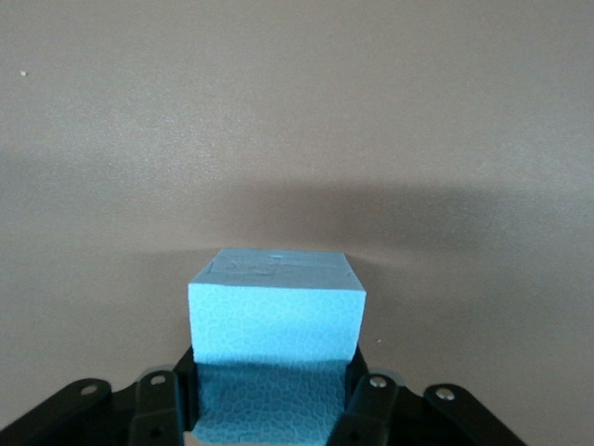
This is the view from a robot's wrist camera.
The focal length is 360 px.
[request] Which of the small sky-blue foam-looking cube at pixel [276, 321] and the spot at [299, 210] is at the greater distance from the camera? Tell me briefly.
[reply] Probably the spot at [299, 210].
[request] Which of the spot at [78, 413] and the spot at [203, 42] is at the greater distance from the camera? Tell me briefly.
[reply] Probably the spot at [203, 42].
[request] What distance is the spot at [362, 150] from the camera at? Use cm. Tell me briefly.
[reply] Maybe 17.3cm.
